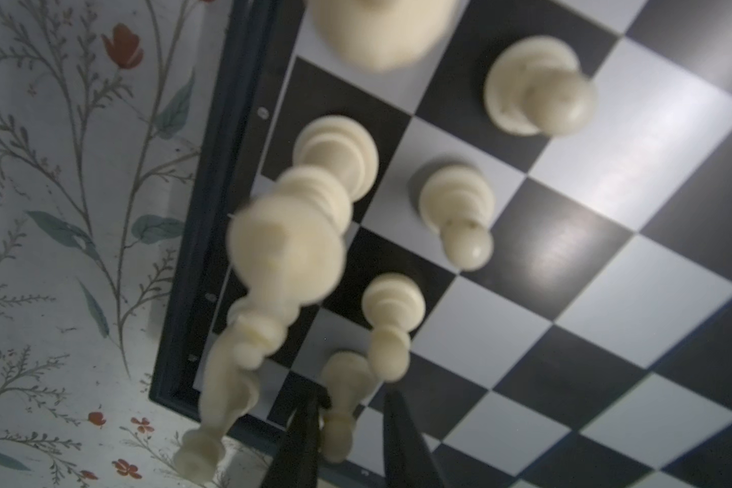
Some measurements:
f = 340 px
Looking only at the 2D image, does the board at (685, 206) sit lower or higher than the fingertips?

higher

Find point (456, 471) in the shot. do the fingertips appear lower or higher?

higher

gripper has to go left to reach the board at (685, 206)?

no

